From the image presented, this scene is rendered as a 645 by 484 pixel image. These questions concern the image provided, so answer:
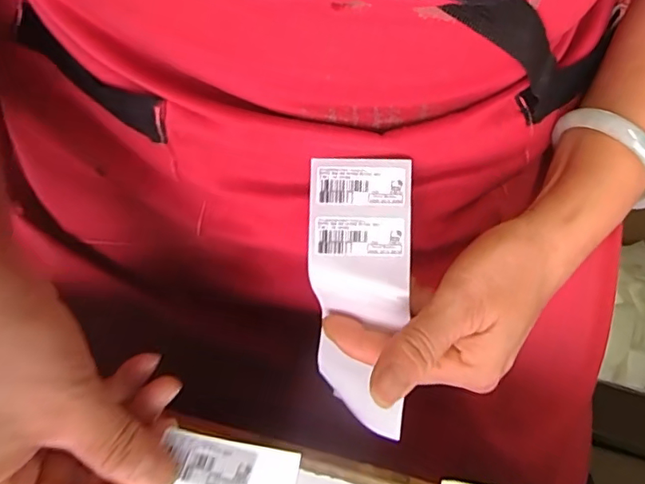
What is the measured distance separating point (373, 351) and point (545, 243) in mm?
103

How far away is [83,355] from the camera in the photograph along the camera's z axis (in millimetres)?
241

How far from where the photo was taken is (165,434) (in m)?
0.265

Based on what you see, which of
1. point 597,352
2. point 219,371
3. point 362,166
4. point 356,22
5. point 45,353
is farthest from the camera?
point 219,371

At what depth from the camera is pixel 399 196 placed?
256 mm

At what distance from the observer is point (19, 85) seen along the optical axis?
320mm

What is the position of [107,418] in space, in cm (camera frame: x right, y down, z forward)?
(-8.8, 7.2, 24.1)

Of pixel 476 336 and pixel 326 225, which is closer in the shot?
pixel 476 336

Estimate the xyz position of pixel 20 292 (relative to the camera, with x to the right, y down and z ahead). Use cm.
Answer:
(-12.0, 1.9, 23.1)

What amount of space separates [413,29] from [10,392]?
0.212 metres

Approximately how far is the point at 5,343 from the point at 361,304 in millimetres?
150

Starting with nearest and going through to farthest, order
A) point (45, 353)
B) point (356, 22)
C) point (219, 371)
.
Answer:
point (356, 22) < point (45, 353) < point (219, 371)

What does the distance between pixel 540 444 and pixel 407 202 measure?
0.684 feet

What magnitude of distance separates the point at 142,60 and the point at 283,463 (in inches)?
8.34

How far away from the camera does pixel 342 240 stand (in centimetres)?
26.1

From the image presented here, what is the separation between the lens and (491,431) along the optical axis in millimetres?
363

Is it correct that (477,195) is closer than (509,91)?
No

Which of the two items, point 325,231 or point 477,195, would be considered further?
point 477,195

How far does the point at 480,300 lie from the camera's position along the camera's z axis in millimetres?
231

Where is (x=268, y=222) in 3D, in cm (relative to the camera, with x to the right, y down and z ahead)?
(-3.0, -1.3, 31.3)

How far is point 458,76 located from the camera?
0.772 ft

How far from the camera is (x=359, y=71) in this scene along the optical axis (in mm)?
227

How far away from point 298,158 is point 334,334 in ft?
0.311
